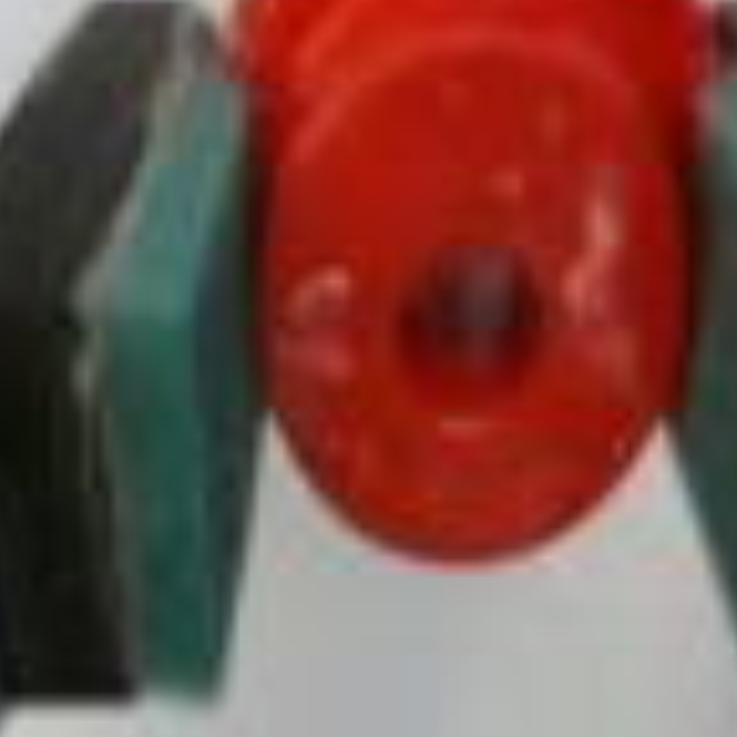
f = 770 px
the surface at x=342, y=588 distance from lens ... 30.6 cm
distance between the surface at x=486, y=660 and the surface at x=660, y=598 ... 8.1 cm
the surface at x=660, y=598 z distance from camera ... 31.7 cm
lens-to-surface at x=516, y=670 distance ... 32.2 cm
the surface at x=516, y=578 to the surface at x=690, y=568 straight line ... 8.1 cm
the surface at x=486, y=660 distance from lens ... 32.0 cm
